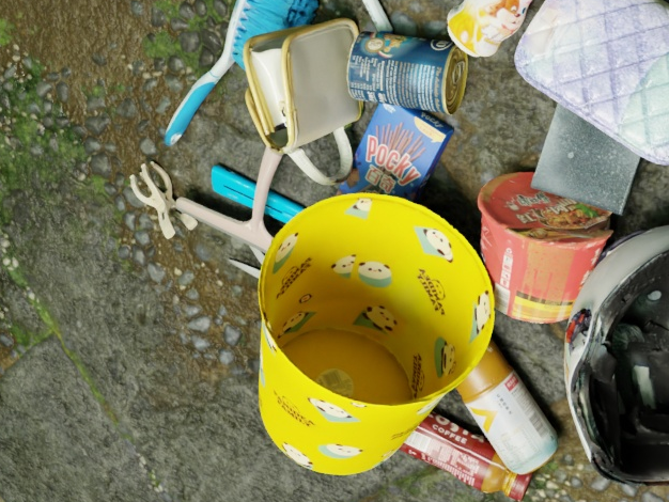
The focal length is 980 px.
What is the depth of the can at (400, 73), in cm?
102.5
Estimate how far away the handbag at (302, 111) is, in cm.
103.8
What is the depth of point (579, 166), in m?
0.967
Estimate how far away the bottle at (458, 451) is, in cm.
114.6
